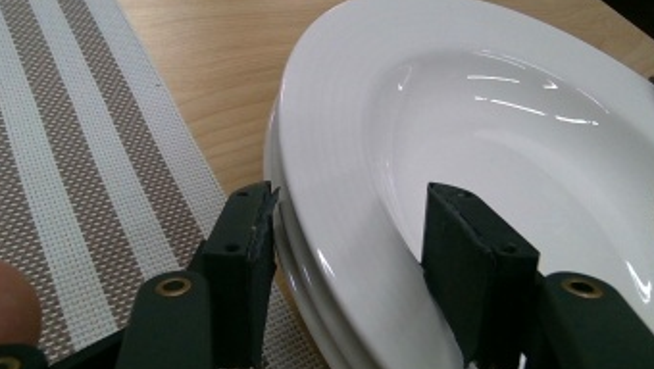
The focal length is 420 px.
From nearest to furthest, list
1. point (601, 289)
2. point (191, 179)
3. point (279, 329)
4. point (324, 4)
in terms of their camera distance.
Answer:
point (601, 289) < point (279, 329) < point (191, 179) < point (324, 4)

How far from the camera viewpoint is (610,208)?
0.189 metres

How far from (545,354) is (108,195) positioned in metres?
0.133

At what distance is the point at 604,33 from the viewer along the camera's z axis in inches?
15.94

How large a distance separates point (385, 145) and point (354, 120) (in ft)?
0.122

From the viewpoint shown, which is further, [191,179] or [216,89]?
[216,89]

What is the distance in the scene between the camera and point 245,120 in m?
0.182

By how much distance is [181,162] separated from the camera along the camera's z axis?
15.7 centimetres

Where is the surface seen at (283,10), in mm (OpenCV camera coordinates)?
(-26, -102, 246)

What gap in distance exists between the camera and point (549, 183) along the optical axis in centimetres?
19.0

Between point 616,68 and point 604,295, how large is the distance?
0.188 meters

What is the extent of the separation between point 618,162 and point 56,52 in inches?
9.78

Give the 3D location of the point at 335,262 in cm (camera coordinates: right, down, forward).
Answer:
(0.2, 1.6, 8.5)

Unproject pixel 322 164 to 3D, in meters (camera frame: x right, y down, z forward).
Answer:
(-0.001, -0.005, 0.099)

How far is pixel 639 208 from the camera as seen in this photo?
0.611ft

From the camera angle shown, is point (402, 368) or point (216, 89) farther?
point (216, 89)

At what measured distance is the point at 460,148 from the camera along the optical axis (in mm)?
182

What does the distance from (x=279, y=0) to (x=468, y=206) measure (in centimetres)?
21.0

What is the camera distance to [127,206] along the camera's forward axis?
5.47 inches

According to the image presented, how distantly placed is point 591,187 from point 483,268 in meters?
0.155

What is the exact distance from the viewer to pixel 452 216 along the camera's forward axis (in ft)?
0.264

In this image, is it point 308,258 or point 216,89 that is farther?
point 216,89

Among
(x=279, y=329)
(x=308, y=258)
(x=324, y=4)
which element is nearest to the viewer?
(x=308, y=258)
